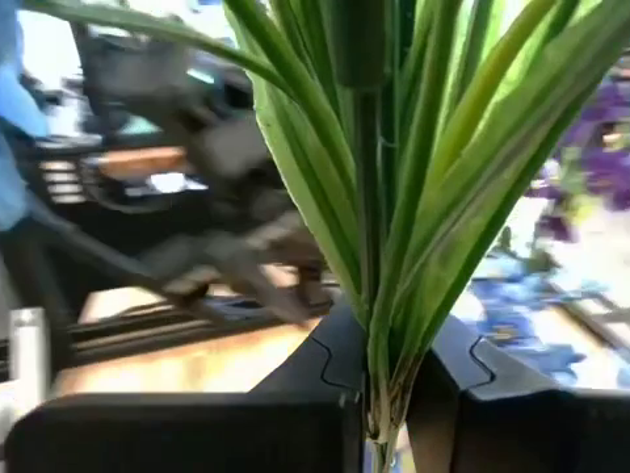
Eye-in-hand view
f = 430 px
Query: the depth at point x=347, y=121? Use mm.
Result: Approximately 67 millimeters.
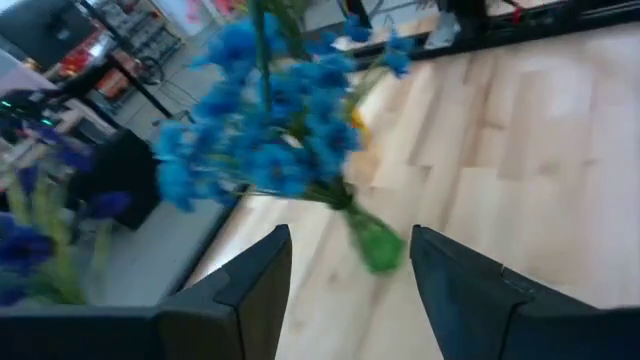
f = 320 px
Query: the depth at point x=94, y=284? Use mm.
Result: Approximately 2334 millimeters.
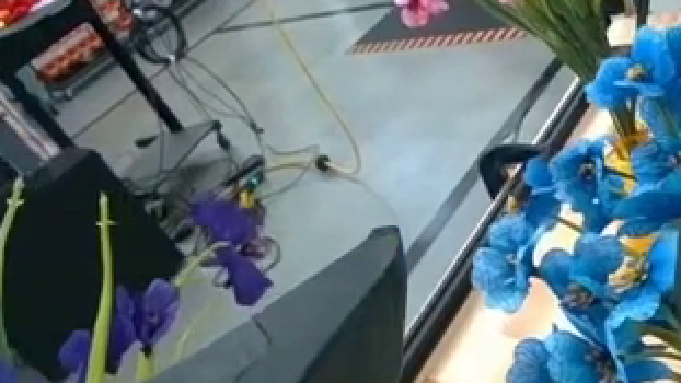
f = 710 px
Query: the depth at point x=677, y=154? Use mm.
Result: Approximately 201 millimeters.
